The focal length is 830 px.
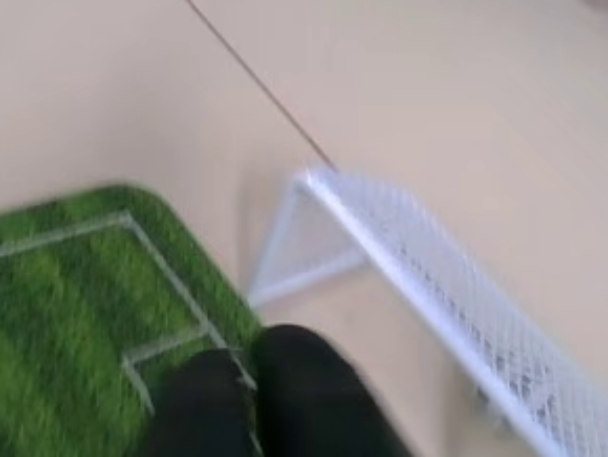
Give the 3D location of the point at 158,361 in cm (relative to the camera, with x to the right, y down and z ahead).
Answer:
(-3.8, 3.5, 21.2)

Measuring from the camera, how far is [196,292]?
0.764 feet

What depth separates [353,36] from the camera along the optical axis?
0.376 metres

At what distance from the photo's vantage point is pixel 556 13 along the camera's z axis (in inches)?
17.91

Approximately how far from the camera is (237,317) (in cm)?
23.2

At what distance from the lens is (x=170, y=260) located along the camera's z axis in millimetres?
238

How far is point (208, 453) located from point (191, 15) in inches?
11.80

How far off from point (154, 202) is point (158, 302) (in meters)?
0.039

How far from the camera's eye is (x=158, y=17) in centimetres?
33.8

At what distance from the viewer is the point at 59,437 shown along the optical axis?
0.188 metres

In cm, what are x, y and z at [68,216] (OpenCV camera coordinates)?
(-6.9, -0.3, 23.7)

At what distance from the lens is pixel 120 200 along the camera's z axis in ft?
0.813

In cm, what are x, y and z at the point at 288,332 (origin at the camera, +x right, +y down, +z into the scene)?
(-0.2, 1.2, 9.4)

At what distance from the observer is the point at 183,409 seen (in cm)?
7.4
